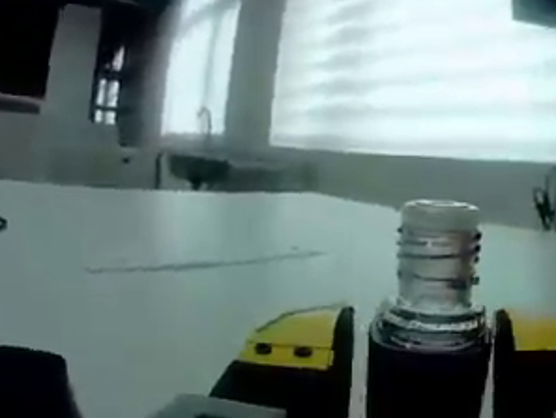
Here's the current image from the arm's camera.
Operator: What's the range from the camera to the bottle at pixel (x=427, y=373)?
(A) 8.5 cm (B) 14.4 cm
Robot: A
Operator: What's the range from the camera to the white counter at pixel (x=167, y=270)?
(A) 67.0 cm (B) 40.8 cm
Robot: B
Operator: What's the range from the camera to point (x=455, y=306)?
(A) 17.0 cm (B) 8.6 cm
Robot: B
